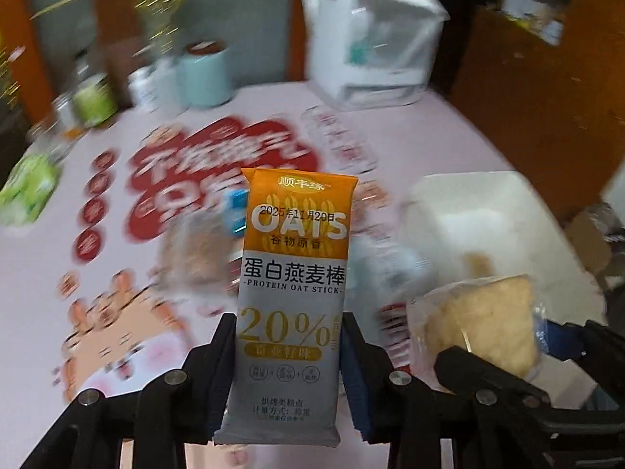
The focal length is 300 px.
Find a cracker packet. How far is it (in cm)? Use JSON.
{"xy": [283, 397], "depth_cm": 10.1}
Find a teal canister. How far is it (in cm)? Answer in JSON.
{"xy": [206, 80], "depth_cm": 51.7}
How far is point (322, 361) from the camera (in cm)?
10.4
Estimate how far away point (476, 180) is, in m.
0.367
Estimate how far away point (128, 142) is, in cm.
50.4
